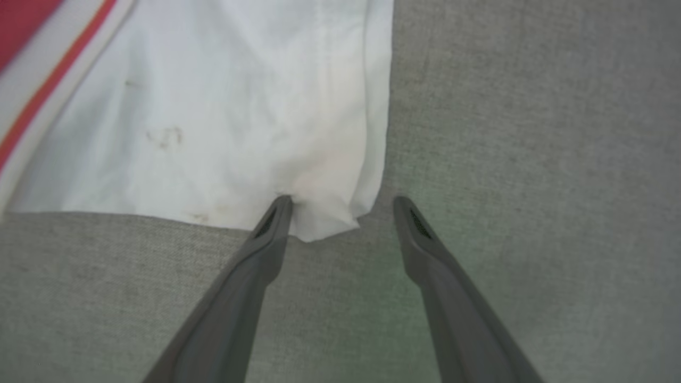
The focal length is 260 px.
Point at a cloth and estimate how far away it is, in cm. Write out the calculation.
Location: (218, 112)
Endpoints: (72, 98), (386, 123)
Apparent size = sqrt((386 - 72)^2 + (123 - 98)^2) = 315 px
Real size: about 11.6 cm
Depth = focal length * real size / apparent size = 260 * 11.6 / 315 = 9.6 cm
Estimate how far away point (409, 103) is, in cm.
10.1
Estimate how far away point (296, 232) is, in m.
0.102
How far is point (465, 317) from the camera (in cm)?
6.3
